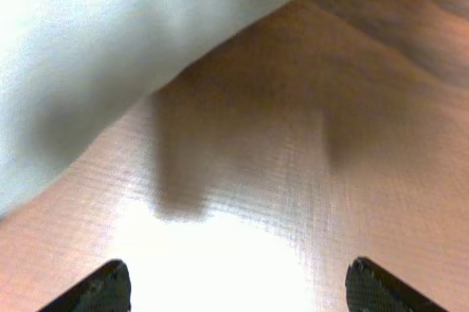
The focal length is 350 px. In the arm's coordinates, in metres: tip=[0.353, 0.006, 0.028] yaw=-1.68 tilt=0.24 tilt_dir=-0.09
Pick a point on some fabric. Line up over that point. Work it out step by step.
Fabric: at (37, 44)
Where the gripper would land: (237, 221)
Gap right in the image ≈ -0.068 m
Gap up in the image ≈ 0.065 m
Image right, in the arm's axes = (cos(yaw), sin(yaw)) = (cos(-1.68), sin(-1.68)) = (-0.109, -0.994)
Image up, in the arm's axes = (-sin(yaw), cos(yaw)) = (0.994, -0.109)
Move = gap right × image right + gap up × image up = -0.068 × (-0.109, -0.994) + 0.065 × (0.994, -0.109) = (0.072, 0.061) m
Target = tip + move = (0.353, 0.006) + (0.072, 0.061) = (0.425, 0.067) m
Length of the move = √(0.072² + 0.061²) = 0.094 m
Lined up already (within 0.02 m)? 0.094 ≥ 0.02, so no
